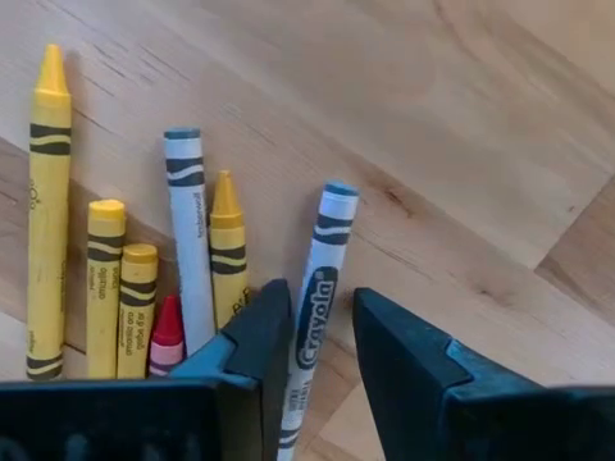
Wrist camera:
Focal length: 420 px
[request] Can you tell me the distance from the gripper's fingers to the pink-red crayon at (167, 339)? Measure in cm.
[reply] ~4.1 cm.
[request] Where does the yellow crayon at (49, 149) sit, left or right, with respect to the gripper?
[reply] Left.
